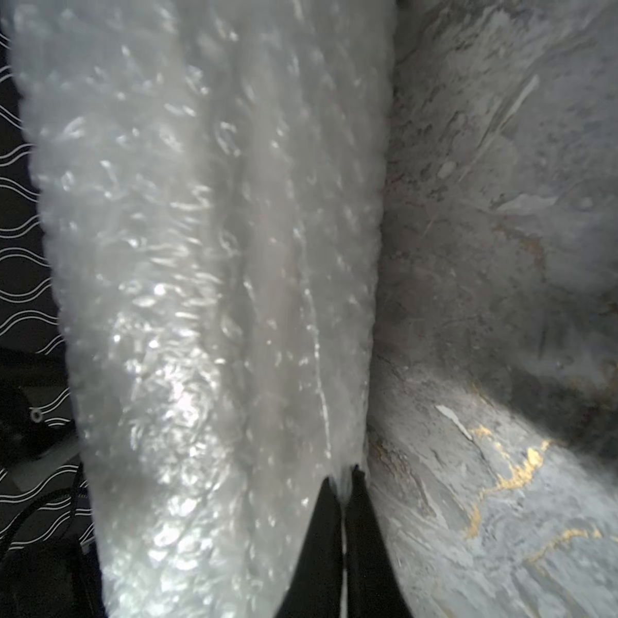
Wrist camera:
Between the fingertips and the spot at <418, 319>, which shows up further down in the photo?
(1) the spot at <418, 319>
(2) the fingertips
2
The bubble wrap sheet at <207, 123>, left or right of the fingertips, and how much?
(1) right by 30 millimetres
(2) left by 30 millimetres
2
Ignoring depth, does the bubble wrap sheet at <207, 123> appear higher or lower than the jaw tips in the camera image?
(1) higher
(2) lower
1
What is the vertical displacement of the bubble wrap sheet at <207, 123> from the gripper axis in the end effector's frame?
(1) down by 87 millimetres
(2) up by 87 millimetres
2
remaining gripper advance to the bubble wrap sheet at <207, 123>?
15 millimetres
